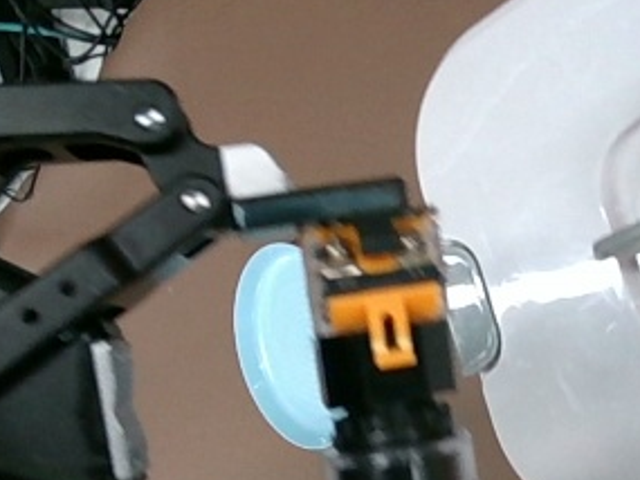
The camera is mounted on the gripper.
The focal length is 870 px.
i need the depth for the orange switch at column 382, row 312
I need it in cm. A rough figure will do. roughly 19cm
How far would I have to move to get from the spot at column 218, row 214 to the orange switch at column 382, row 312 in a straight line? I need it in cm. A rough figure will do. roughly 4cm
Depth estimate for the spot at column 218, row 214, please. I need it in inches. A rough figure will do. roughly 7in
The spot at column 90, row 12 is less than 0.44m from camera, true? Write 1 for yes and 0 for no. 0
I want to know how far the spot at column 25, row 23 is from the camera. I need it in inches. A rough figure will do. roughly 44in
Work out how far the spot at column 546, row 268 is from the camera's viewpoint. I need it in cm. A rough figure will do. roughly 38cm
